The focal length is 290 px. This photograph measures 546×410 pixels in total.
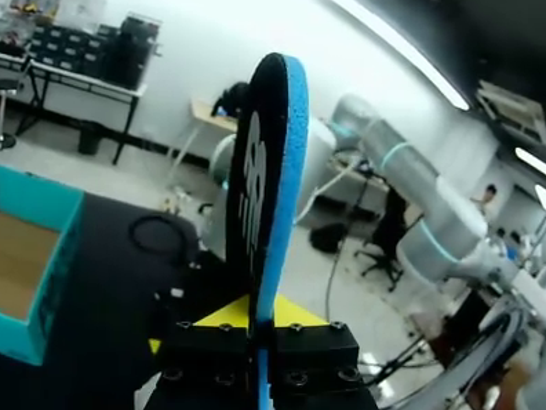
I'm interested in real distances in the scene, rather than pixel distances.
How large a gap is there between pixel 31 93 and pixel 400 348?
453.7 cm

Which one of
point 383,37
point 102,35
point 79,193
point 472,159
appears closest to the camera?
point 79,193

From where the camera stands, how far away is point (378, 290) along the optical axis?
9.297 feet

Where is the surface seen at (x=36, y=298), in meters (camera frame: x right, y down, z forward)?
(-0.372, 0.158, 0.332)

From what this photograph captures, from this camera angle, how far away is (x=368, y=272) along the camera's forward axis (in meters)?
3.074

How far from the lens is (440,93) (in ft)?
12.879

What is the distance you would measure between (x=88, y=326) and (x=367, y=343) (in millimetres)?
2088

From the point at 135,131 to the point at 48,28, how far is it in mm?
1545

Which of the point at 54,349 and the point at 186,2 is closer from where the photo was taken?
the point at 54,349

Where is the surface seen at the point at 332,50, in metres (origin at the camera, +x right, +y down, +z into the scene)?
(0.740, -1.850, 3.113)

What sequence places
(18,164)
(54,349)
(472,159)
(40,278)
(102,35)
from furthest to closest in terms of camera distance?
(472,159), (102,35), (18,164), (40,278), (54,349)

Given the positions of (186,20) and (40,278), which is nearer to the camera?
(40,278)

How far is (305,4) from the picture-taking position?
273.5 centimetres

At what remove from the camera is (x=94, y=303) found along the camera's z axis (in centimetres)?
54.8

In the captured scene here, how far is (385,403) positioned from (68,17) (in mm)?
4010

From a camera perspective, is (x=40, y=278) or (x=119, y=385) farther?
(x=40, y=278)

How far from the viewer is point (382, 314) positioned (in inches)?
97.59

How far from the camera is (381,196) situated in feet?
14.792

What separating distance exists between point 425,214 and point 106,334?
68.9cm

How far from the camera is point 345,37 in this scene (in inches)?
121.20

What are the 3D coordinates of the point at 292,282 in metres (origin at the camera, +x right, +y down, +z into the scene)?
(0.166, 0.637, 2.340)

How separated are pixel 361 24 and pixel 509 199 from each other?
5.898m

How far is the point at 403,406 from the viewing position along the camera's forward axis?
29.67 inches
